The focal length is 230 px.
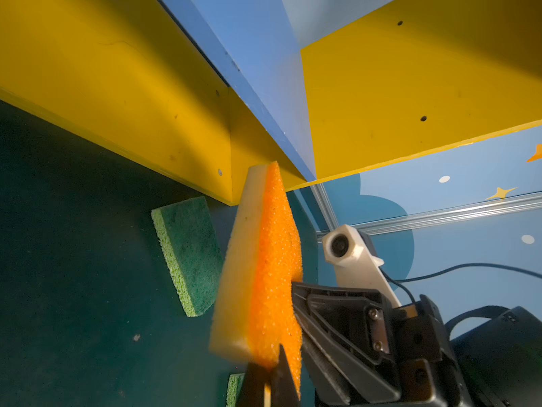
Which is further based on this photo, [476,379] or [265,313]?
[476,379]

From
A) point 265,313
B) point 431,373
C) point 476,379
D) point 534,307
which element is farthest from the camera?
point 534,307

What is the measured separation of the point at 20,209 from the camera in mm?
143

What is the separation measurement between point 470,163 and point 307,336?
718 mm

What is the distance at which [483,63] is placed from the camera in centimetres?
26.0

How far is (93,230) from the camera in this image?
0.179 m

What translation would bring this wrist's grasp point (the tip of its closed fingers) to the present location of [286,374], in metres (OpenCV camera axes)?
(0.008, -0.006, -0.017)

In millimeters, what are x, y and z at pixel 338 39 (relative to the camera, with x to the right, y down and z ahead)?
(94, -211, 343)

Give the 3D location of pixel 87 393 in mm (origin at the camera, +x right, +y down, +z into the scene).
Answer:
(-133, 128, 149)

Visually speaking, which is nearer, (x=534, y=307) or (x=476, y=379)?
(x=476, y=379)

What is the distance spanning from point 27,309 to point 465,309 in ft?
2.947

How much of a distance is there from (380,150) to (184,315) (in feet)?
0.941

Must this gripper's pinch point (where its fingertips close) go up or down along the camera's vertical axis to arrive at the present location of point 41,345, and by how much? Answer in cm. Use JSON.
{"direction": "down", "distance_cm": 2.5}

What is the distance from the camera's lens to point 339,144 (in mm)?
304

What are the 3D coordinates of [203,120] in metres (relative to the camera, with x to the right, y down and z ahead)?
(-0.095, -0.105, 0.324)

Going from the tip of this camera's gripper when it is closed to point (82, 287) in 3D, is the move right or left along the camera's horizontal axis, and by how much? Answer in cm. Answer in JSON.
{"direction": "left", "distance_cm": 13.8}

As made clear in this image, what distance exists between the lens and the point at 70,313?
5.99 inches

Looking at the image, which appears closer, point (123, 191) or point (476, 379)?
point (476, 379)

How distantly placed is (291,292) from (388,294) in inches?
4.08

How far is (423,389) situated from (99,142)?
0.280 metres

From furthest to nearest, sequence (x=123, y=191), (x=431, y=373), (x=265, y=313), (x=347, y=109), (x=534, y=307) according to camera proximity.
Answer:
1. (x=534, y=307)
2. (x=347, y=109)
3. (x=123, y=191)
4. (x=431, y=373)
5. (x=265, y=313)

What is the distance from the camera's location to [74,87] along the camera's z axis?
0.598 feet

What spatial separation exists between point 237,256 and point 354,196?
2.358ft

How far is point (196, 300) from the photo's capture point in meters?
0.233

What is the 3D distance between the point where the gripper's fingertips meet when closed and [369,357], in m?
0.075

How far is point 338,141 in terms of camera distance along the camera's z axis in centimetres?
30.5

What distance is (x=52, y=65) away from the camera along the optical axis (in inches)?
6.79
